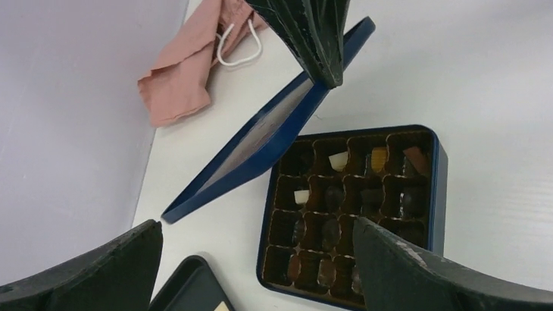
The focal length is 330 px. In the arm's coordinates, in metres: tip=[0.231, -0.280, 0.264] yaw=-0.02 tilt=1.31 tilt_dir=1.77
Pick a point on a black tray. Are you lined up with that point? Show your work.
Black tray: pixel (190, 296)
Going straight down, the gripper lands at: (414, 265)
Offset right in the picture ~ -0.334 m
Offset up in the picture ~ -0.025 m
Picture right, in the arm's axes = (cos(yaw), sin(yaw)) = (cos(-0.02), sin(-0.02)) = (1.000, -0.020)
Picture up, in the arm's axes = (-sin(yaw), cos(yaw)) = (0.020, 1.000)
Move = offset right * picture right + offset up * picture up = -0.334 * (1.000, -0.020) + (-0.025) * (0.020, 1.000) = (-0.335, -0.018) m
Target = tip + move = (0.231, -0.280) + (-0.335, -0.018) = (-0.104, -0.298) m
Distance to move = sqrt((-0.335)**2 + (-0.018)**2) = 0.335 m
Lined up (within 0.02 m)? 0.335 >= 0.02, so no
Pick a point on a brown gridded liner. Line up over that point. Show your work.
Brown gridded liner: pixel (308, 268)
Going straight down, the gripper lands at: (414, 265)
Offset right in the picture ~ -0.103 m
Offset up in the picture ~ 0.001 m
Picture right, in the arm's axes = (cos(yaw), sin(yaw)) = (cos(-0.02), sin(-0.02)) = (1.000, -0.020)
Picture up, in the arm's axes = (-sin(yaw), cos(yaw)) = (0.020, 1.000)
Move = offset right * picture right + offset up * picture up = -0.103 * (1.000, -0.020) + 0.001 * (0.020, 1.000) = (-0.103, 0.003) m
Target = tip + move = (0.231, -0.280) + (-0.103, 0.003) = (0.128, -0.277) m
Distance to move = sqrt((-0.103)**2 + 0.003**2) = 0.103 m
Lined up before the move (within 0.02 m)? 0.103 >= 0.02, so no
